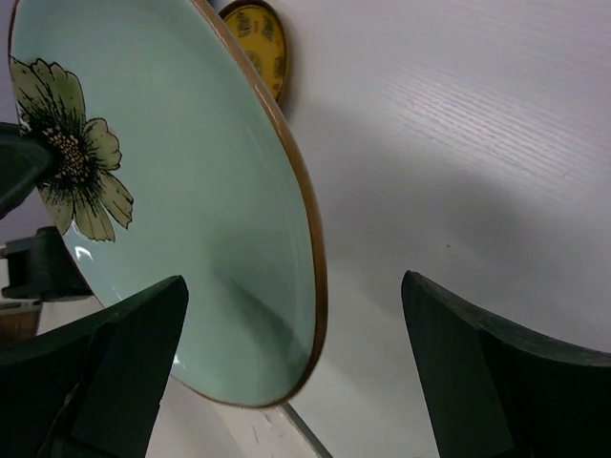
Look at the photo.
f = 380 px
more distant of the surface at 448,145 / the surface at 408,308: The surface at 448,145
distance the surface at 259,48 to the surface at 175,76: 27.6 centimeters
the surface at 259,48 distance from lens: 37.2 centimeters
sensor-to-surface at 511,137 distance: 23.3 centimeters
